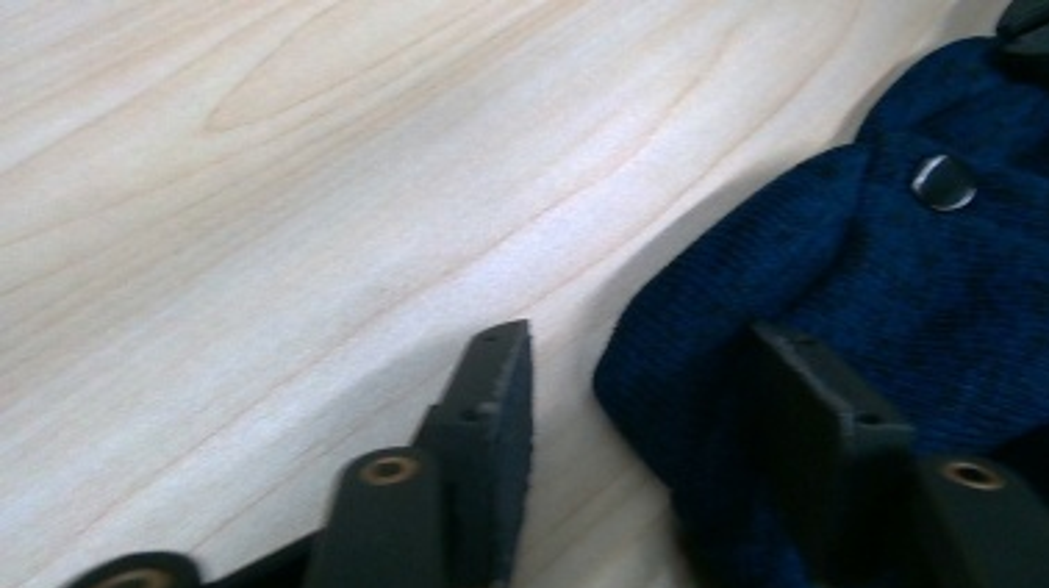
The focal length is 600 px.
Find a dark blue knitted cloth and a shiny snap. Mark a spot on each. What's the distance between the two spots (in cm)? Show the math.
Dark blue knitted cloth: pixel (994, 306), depth ≈ 9.4 cm
Shiny snap: pixel (942, 184), depth ≈ 10.6 cm
Gap in the image plane ≈ 2.2 cm
Depth gap = 10.6 - 9.4 = 1.2 cm
Total distance = √(gap in the image plane² + depth gap²) = √(2.2² + 1.2²) = 2.5 cm
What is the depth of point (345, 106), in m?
0.124
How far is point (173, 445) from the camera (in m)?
0.102
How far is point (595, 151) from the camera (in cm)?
13.1
